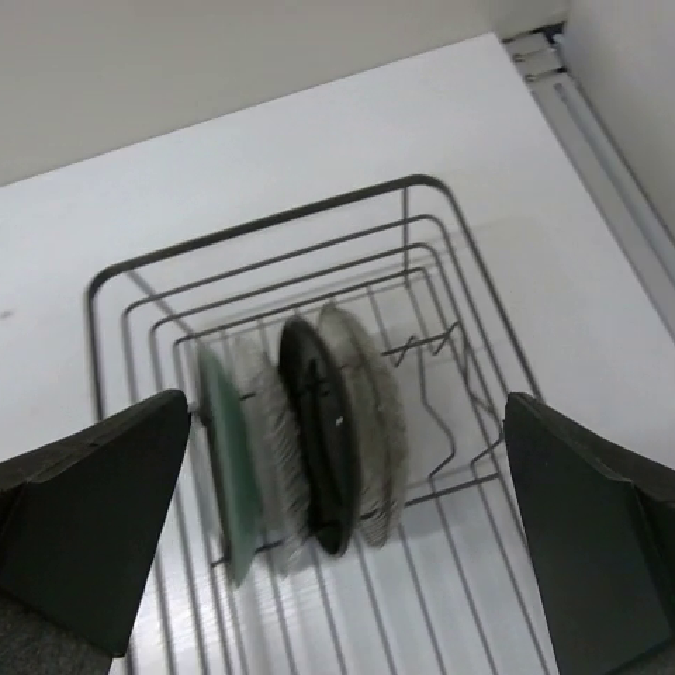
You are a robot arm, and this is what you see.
Question: Tell me how far the end effector's fingertips are from the dish rack located at (442, 601).
Answer: 0.282 metres

Question: Along the direction of approach, how far does the black plate located at (311, 373) lie ahead of the tips?
Answer: 0.103 metres

Question: If the gripper were to line up with the black plate located at (311, 373), would it shift left or right?
Answer: left

